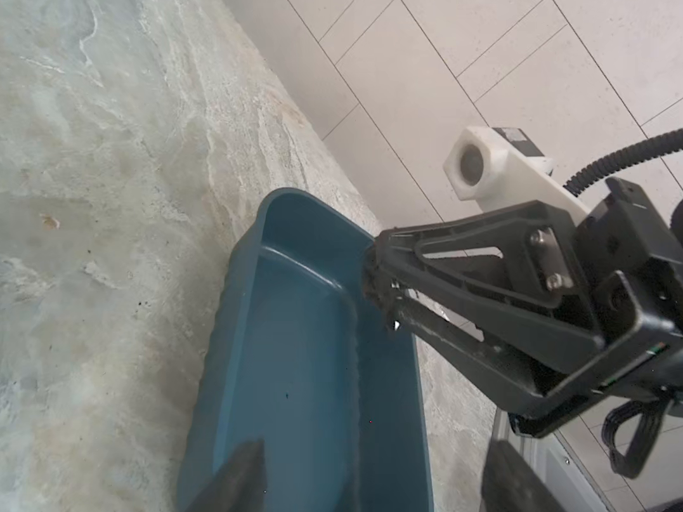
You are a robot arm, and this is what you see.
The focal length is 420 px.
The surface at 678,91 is 345 mm above the tabletop.
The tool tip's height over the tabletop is 196 mm.
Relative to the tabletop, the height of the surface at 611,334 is 238 mm.
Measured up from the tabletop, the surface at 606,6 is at 336 mm.
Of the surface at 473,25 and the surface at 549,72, the surface at 473,25 is lower.
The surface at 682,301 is 260 mm above the tabletop.
